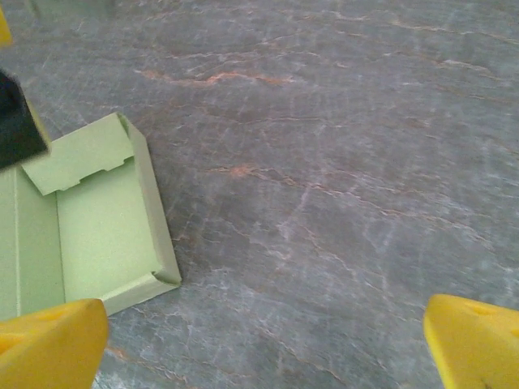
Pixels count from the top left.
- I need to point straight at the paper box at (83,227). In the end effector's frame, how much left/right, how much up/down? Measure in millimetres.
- The gripper should go 161 mm to the left and 79 mm down.
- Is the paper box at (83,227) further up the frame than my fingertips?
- Yes.
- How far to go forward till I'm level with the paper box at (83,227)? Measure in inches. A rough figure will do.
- 7 in in the pointing direction.
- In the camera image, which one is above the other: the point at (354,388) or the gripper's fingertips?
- The gripper's fingertips appear above the point at (354,388) in the camera image.
